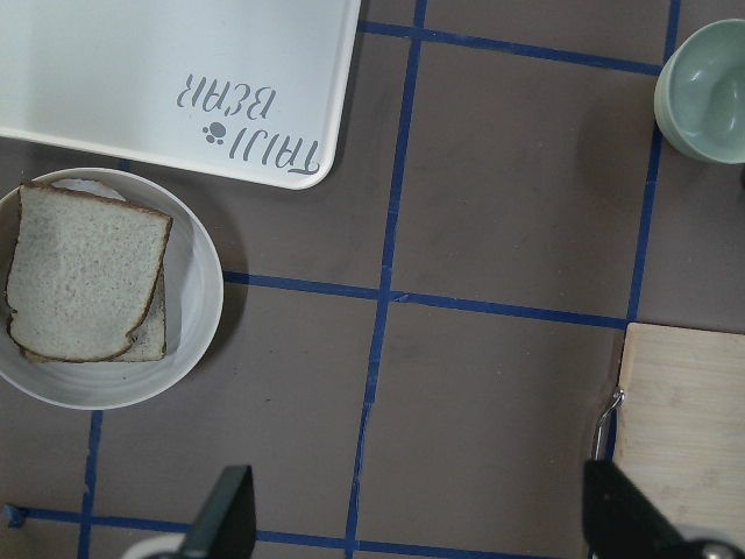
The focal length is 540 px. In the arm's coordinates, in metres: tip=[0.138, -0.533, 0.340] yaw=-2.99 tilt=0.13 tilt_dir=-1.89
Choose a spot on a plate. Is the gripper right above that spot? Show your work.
Plate: at (71, 384)
Spot straight below the gripper: (368, 344)
Error right in the image ≈ -0.261 m
Error up in the image ≈ -0.026 m
Image right, in the arm's axes = (cos(yaw), sin(yaw)) = (cos(-2.99), sin(-2.99)) = (-0.989, -0.151)
Image up, in the arm's axes = (-sin(yaw), cos(yaw)) = (0.151, -0.989)
Move = error right · image right + error up · image up = -0.261 · (-0.989, -0.151) + (-0.026) · (0.151, -0.989) = (0.254, 0.065) m
Target = tip + move = (0.138, -0.533) + (0.254, 0.065) = (0.392, -0.468) m
Length of the move = √(0.254² + 0.065²) = 0.262 m
Lined up (within 0.02 m)? 0.262 ≥ 0.02, so no
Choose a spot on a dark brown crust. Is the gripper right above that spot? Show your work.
Dark brown crust: at (37, 185)
Spot straight below the gripper: (368, 344)
Error right in the image ≈ -0.270 m
Error up in the image ≈ 0.143 m
Image right, in the arm's axes = (cos(yaw), sin(yaw)) = (cos(-2.99), sin(-2.99)) = (-0.989, -0.151)
Image up, in the arm's axes = (-sin(yaw), cos(yaw)) = (0.151, -0.989)
Move = error right · image right + error up · image up = -0.270 · (-0.989, -0.151) + 0.143 · (0.151, -0.989) = (0.289, -0.101) m
Target = tip + move = (0.138, -0.533) + (0.289, -0.101) = (0.427, -0.634) m
Length of the move = √(0.289² + (-0.101)²) = 0.306 m
Lined up (within 0.02 m)? 0.306 ≥ 0.02, so no
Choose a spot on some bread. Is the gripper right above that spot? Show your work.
Bread: at (86, 264)
Spot straight below the gripper: (368, 344)
Error right in the image ≈ -0.235 m
Error up in the image ≈ 0.077 m
Image right, in the arm's axes = (cos(yaw), sin(yaw)) = (cos(-2.99), sin(-2.99)) = (-0.989, -0.151)
Image up, in the arm's axes = (-sin(yaw), cos(yaw)) = (0.151, -0.989)
Move = error right · image right + error up · image up = -0.235 · (-0.989, -0.151) + 0.077 · (0.151, -0.989) = (0.244, -0.041) m
Target = tip + move = (0.138, -0.533) + (0.244, -0.041) = (0.382, -0.574) m
Length of the move = √(0.244² + (-0.041)²) = 0.247 m
Lined up (within 0.02 m)? 0.247 ≥ 0.02, so no
